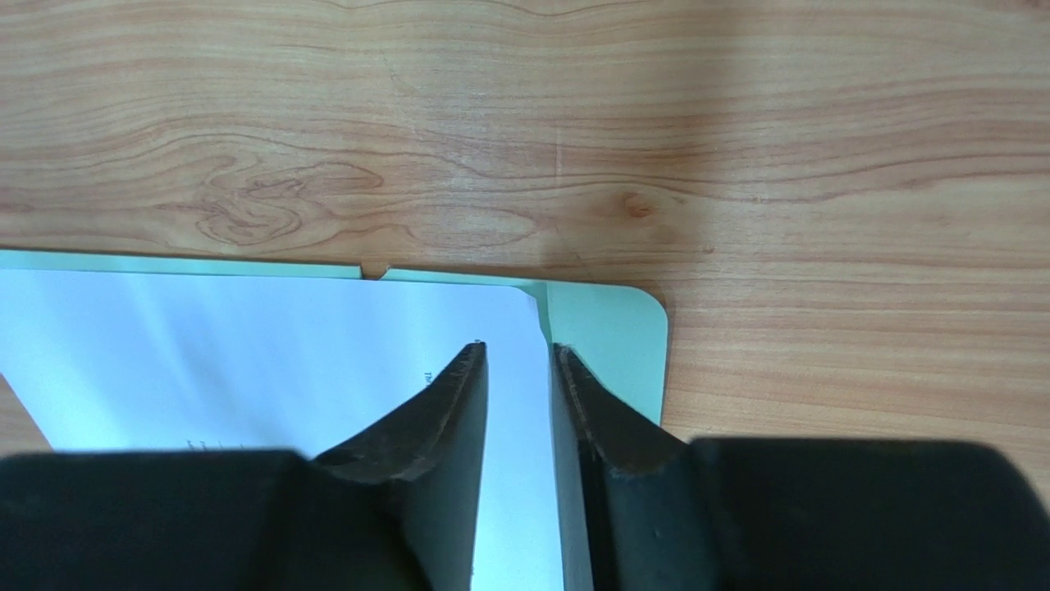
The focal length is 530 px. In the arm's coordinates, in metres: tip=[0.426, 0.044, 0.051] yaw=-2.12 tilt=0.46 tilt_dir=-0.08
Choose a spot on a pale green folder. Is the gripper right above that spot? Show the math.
Pale green folder: pixel (607, 318)
Going straight down, the gripper lands at: (538, 302)
Offset right in the picture ~ 0.023 m
Offset up in the picture ~ -0.003 m
Picture right, in the arm's axes = (cos(yaw), sin(yaw)) = (cos(-2.12), sin(-2.12)) = (-0.522, -0.853)
Picture up, in the arm's axes = (-sin(yaw), cos(yaw)) = (0.853, -0.522)
Move = offset right * picture right + offset up * picture up = 0.023 * (-0.522, -0.853) + (-0.003) * (0.853, -0.522) = (-0.015, -0.018) m
Goal = tip + move = (0.426, 0.044) + (-0.015, -0.018) = (0.411, 0.026) m
Length of the move = sqrt((-0.015)**2 + (-0.018)**2) = 0.023 m
Lined up (within 0.02 m)? 0.023 >= 0.02, so no
